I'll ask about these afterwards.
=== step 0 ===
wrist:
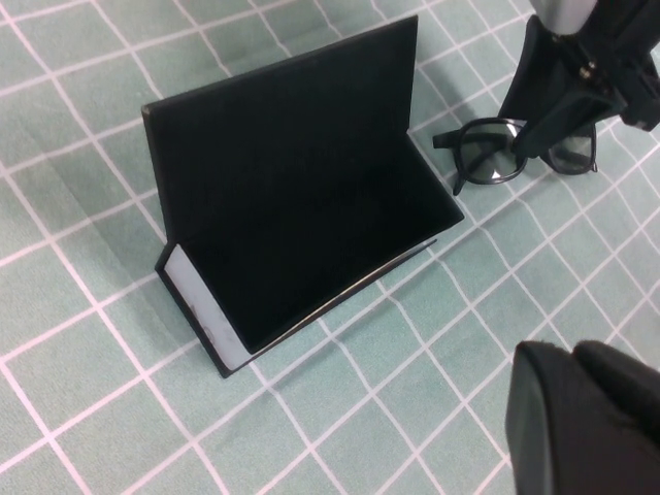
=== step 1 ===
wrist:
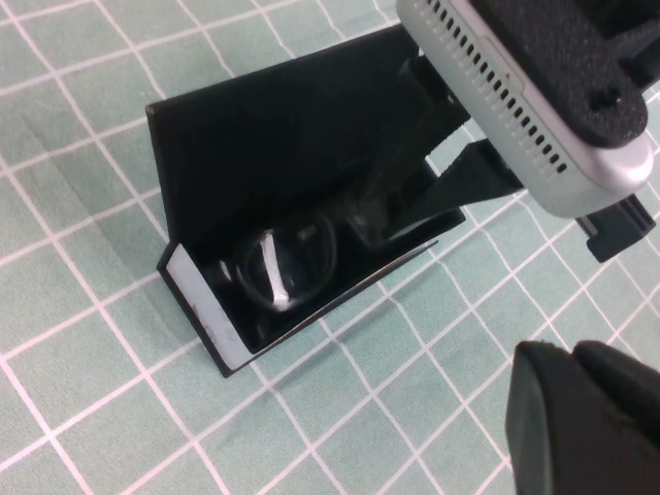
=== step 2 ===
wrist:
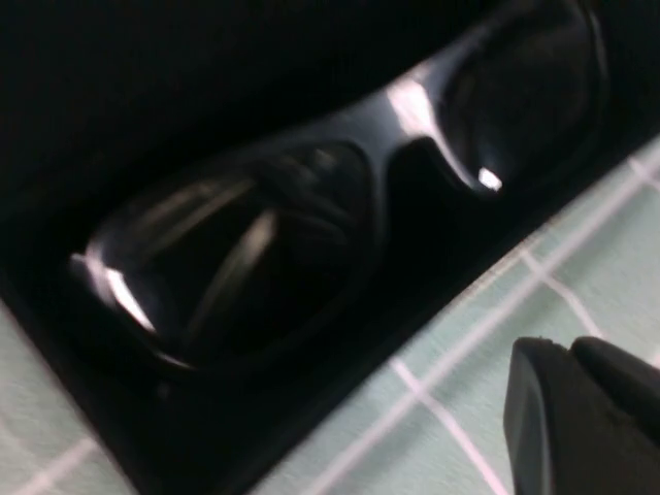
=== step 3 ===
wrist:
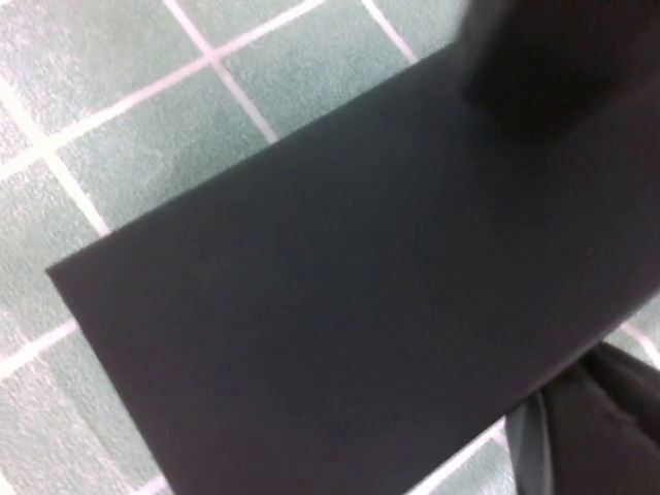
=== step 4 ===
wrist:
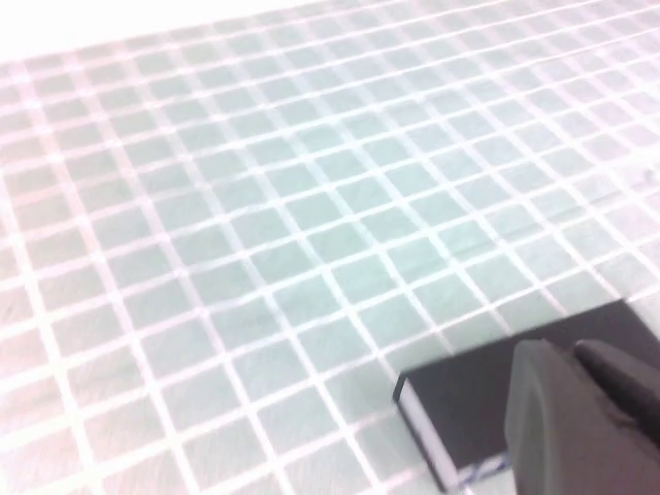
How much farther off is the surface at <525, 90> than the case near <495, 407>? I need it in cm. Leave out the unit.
27.1

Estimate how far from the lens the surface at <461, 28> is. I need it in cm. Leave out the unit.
69.5

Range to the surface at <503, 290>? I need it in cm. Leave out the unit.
45.8

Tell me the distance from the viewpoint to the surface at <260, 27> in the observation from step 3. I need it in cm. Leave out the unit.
17.4

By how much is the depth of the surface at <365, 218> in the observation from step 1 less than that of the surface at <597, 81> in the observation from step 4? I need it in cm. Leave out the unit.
30.8

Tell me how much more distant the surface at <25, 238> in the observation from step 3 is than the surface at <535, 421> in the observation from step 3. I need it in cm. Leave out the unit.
6.8

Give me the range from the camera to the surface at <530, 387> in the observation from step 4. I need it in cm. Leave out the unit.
9.1

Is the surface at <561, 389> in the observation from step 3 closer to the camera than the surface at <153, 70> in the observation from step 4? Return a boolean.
true

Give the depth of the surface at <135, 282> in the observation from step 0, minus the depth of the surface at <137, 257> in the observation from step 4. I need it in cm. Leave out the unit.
-15.3

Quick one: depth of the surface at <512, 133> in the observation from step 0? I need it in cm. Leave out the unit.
42.7

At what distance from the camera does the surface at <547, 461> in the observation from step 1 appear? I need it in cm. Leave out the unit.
6.7

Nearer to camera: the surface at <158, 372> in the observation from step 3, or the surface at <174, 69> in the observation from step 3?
surface at <158, 372> in the observation from step 3

